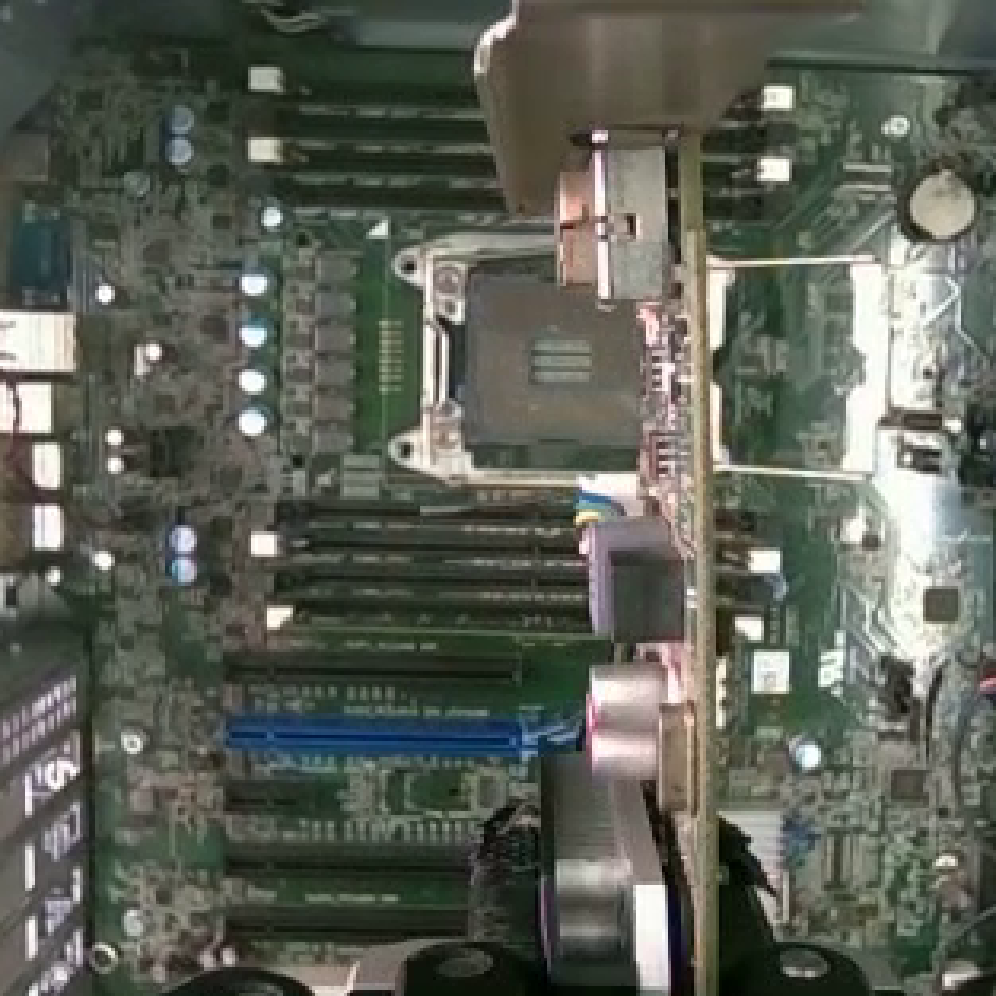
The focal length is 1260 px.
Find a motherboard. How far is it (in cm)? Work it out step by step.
Location: (351, 421)
Opposite edges: (38, 526), (992, 506)
Size in pixels = √((992 − 38)² + (526 − 506)²) = 954 px
Physical size ≈ 28.9 cm
Distance from the camera = focal length × physical size ÷ size in pixels = 1260 × 28.9 ÷ 954 = 38.2 cm
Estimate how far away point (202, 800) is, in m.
0.390
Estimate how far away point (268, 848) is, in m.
0.391
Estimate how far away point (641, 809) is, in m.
0.130
